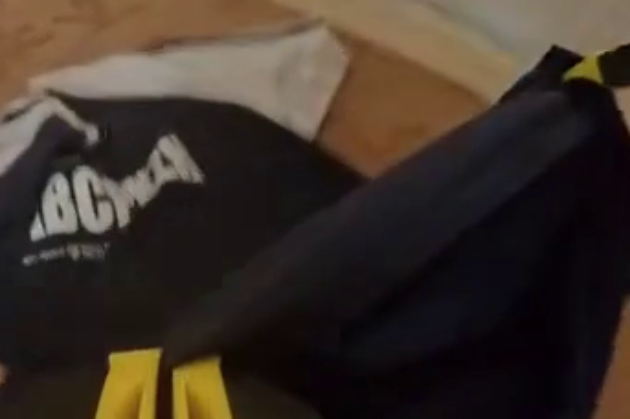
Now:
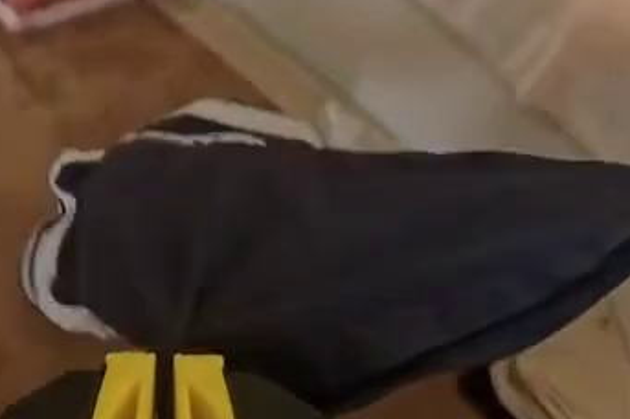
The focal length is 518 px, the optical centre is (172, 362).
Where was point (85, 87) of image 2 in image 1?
out of view
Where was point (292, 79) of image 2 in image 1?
out of view
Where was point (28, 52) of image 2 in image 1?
out of view
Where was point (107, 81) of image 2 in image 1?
out of view
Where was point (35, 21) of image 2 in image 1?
out of view
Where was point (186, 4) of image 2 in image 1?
out of view
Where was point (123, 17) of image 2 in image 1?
out of view
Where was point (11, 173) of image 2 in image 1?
out of view
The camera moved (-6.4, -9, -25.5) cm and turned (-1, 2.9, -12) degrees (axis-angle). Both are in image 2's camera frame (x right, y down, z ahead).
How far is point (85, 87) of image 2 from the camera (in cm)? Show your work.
In image 1: out of view, so can't triangulate
Depth ≈ 91.6 cm
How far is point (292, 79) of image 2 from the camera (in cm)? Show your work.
In image 1: out of view, so can't triangulate
Depth ≈ 94.1 cm
